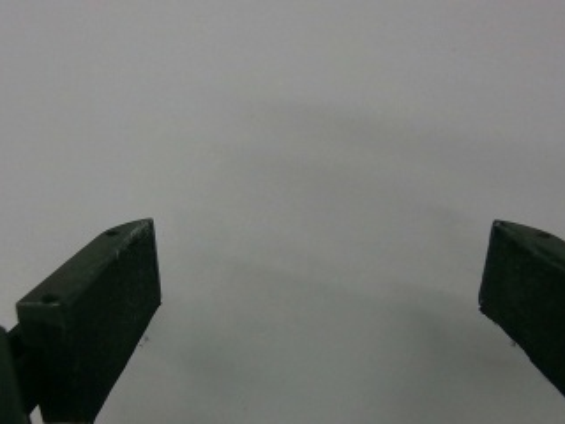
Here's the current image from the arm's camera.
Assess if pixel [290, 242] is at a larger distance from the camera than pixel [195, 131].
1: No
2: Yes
1: No

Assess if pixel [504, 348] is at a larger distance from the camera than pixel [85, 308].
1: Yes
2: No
1: Yes

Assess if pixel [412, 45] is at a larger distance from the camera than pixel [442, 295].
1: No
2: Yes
2: Yes

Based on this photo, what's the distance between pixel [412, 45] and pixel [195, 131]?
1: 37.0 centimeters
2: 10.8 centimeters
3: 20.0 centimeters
2: 10.8 centimeters

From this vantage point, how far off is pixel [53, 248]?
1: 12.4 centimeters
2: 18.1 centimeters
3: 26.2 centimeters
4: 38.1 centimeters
1: 12.4 centimeters

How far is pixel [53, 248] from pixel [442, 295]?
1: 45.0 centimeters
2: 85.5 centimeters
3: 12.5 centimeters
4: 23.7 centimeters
3: 12.5 centimeters

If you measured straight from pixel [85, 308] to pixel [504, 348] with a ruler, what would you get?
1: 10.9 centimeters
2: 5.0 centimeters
1: 10.9 centimeters

